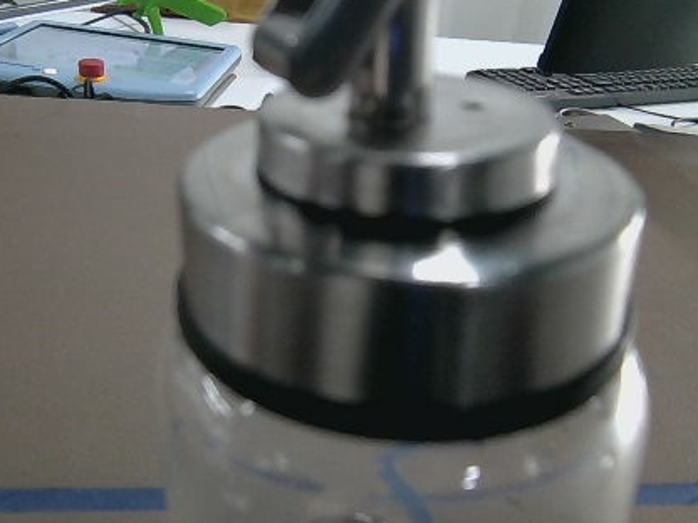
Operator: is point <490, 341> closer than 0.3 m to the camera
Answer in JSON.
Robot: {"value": true}
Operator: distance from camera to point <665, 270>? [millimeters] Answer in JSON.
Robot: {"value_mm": 477}
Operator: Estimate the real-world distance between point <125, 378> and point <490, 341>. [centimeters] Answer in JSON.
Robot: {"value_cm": 18.5}
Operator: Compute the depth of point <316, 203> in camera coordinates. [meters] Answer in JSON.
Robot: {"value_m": 0.205}
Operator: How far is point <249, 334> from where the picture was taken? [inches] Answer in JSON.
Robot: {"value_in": 8.2}
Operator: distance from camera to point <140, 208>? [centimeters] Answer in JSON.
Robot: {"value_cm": 45.6}
